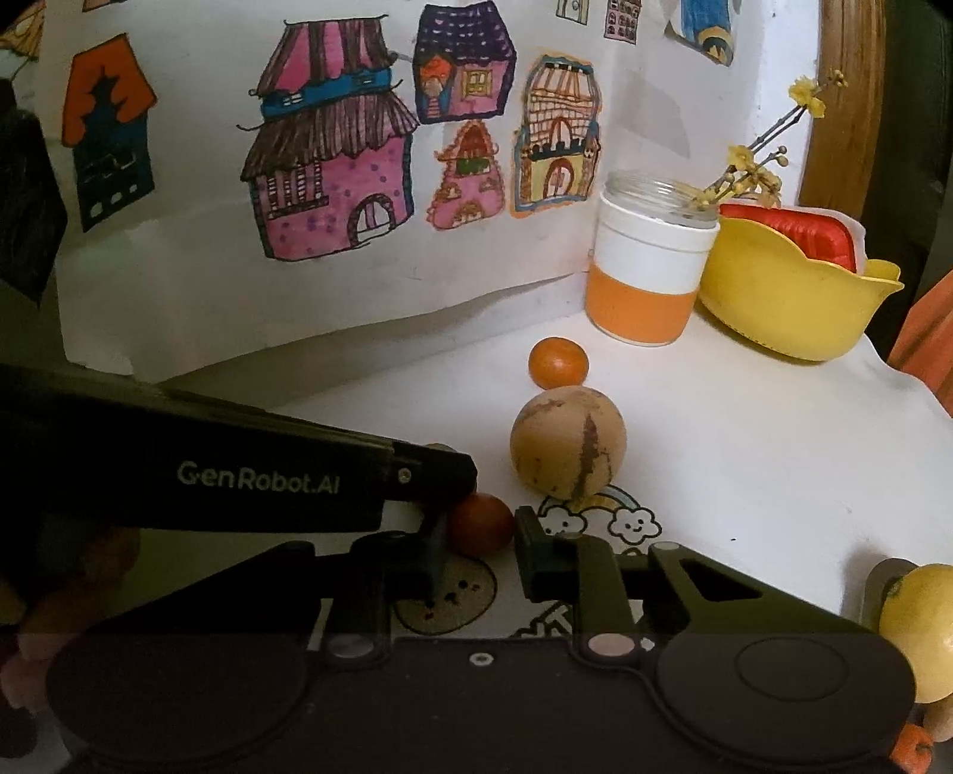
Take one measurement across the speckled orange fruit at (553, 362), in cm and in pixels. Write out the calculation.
Physical size ≈ 3.2 cm
Opposite edges: (529, 366), (587, 358)
Apparent size = √((587 - 529)² + (366 - 358)²) = 59 px
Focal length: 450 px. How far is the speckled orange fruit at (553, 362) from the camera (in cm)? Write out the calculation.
Depth = focal length · physical size / apparent size = 450 · 3.2 / 59 = 24.4 cm
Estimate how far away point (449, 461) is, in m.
0.14
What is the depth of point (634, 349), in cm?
28.9
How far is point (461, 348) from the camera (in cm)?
27.2
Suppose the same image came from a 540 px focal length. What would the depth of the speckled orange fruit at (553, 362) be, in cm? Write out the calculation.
Depth = focal length · physical size / apparent size = 540 · 3.2 / 59 = 29.3 cm
